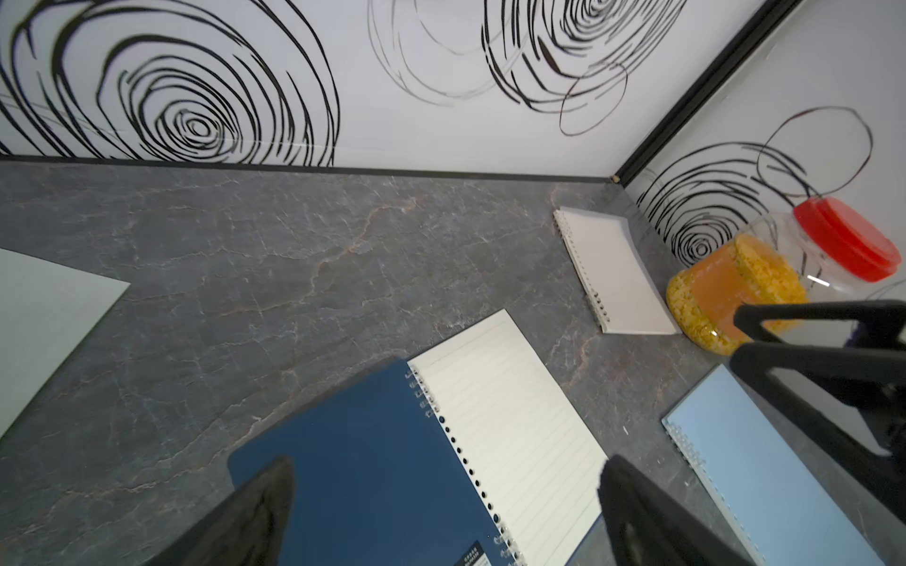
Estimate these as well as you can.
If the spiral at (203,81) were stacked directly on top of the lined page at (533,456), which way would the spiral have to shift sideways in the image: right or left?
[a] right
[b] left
a
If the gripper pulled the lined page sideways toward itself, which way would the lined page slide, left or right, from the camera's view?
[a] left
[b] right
a
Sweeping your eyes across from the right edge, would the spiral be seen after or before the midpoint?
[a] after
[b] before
a
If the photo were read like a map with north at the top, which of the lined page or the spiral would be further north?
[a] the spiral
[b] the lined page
a
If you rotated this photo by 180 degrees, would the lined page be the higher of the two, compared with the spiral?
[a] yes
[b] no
a
